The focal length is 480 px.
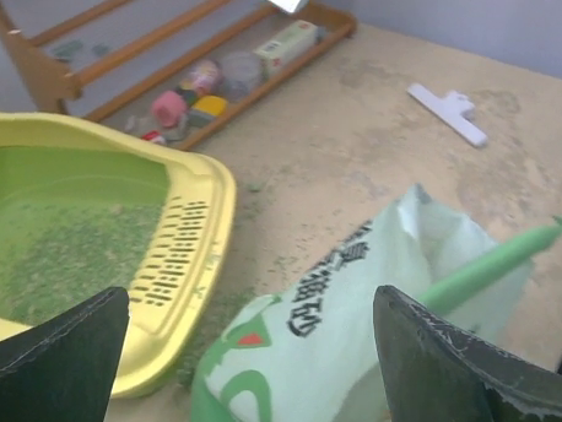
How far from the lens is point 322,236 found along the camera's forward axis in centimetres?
55.1

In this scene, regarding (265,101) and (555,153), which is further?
(265,101)

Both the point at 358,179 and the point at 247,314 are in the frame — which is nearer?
the point at 247,314

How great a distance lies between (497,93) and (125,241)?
560mm

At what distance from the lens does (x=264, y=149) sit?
66.0 centimetres

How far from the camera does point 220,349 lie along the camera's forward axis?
333mm

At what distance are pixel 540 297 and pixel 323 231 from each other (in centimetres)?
23.5

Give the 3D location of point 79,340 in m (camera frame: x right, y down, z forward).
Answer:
(-0.047, 0.030, 0.109)

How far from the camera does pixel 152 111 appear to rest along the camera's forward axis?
67.9 centimetres

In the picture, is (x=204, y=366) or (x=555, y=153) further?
(x=555, y=153)

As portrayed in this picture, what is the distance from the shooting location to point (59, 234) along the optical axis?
57.4cm

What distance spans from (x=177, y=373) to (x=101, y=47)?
0.387 metres

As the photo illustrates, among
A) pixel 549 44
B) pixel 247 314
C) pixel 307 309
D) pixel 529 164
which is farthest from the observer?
pixel 549 44

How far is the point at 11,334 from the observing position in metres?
0.356

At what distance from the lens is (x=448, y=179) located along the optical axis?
0.595 meters

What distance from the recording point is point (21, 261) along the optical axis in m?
0.553

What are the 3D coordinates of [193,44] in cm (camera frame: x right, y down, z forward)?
(-15.2, -28.7, 82.4)

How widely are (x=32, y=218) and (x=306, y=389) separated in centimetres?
47.7

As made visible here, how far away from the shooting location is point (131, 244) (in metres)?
0.548

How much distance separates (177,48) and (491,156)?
523 mm

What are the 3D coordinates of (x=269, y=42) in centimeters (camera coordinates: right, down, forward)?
(-1.8, -25.9, 73.6)

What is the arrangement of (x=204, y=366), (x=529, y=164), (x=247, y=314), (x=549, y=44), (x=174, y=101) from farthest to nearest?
(x=549, y=44) → (x=174, y=101) → (x=529, y=164) → (x=247, y=314) → (x=204, y=366)

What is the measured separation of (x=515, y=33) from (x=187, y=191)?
1.945 ft
